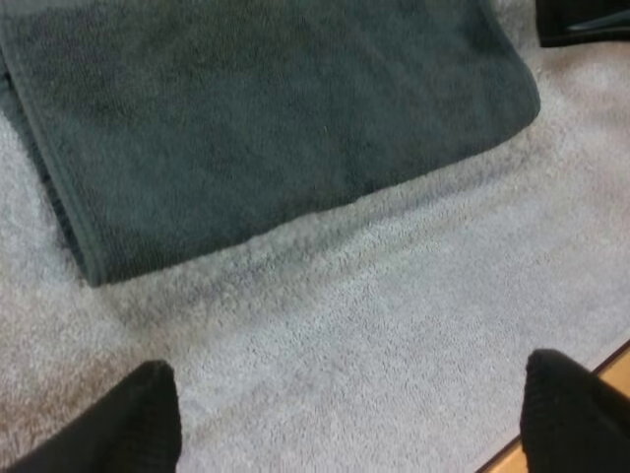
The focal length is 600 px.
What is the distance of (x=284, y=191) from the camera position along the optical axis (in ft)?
1.017

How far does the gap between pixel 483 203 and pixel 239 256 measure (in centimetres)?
16.3

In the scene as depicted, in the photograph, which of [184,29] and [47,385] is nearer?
[47,385]

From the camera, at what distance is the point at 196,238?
28.5 centimetres

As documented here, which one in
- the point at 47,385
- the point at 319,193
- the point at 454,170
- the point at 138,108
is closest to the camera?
the point at 47,385

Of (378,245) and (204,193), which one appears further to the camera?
(378,245)

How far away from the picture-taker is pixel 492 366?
1.168 feet

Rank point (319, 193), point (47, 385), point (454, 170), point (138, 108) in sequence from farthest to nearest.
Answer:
point (454, 170) → point (319, 193) → point (138, 108) → point (47, 385)

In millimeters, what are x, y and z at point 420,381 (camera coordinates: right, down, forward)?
(51, 74, 331)

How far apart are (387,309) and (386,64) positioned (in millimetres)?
144

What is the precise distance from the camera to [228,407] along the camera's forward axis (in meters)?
0.281

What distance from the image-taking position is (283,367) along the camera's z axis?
0.296 meters

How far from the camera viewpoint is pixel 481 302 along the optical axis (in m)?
0.360

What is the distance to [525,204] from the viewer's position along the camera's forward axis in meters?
0.388

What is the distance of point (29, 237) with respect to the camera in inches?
10.05

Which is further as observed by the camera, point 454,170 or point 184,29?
point 454,170

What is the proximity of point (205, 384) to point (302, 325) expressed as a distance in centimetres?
5.6

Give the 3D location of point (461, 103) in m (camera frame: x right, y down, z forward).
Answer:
(0.083, -0.090, 0.375)

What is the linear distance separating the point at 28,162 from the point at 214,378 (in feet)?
0.412

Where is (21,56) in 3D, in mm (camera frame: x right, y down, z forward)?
(-136, -84, 266)

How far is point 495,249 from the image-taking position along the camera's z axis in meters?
0.371

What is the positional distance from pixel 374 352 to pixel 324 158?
4.23 inches

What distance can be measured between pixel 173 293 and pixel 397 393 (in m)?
0.131
